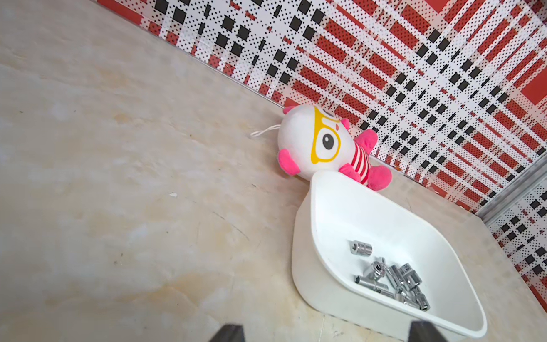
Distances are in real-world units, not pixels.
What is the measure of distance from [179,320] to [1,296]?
0.327 feet

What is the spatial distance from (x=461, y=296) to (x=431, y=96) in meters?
0.466

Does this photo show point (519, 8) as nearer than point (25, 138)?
No

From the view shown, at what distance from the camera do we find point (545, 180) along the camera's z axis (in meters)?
0.682

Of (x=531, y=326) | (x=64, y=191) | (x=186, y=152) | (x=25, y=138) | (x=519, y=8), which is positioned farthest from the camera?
(x=519, y=8)

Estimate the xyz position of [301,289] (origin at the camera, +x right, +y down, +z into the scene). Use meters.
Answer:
(0.029, 0.109, 0.273)

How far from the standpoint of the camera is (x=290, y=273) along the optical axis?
29.8 cm

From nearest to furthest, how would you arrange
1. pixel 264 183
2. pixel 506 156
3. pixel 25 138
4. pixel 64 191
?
pixel 64 191, pixel 25 138, pixel 264 183, pixel 506 156

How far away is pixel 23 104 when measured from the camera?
309 mm

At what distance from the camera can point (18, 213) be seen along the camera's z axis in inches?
9.29

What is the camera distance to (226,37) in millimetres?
588

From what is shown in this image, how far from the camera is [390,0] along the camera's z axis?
521 mm

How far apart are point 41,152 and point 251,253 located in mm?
196

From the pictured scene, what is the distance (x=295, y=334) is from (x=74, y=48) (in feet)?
1.358

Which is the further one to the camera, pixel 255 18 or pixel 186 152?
pixel 255 18

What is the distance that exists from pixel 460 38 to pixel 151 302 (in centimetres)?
68.5

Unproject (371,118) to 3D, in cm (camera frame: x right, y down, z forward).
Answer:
(25.0, -12.4, 67.6)

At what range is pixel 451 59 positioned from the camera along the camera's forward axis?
572mm

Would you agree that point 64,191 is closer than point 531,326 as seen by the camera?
Yes

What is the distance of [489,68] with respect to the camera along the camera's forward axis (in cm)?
57.3

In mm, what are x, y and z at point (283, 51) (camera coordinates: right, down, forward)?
(26, -233, 596)

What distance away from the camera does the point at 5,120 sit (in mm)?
287

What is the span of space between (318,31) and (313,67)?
0.069 meters
